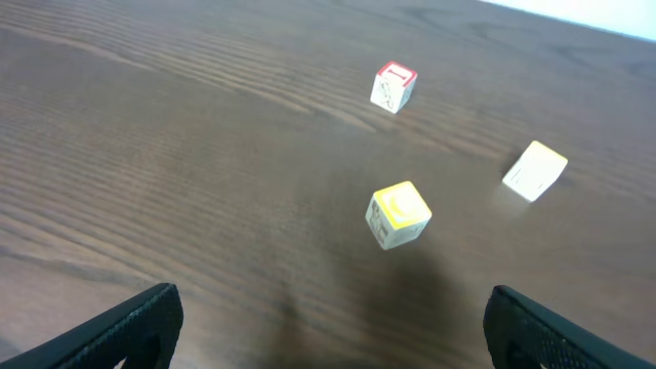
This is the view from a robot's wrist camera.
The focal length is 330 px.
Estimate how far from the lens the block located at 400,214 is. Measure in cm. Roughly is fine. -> About 21 cm
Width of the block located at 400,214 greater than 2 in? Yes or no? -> No
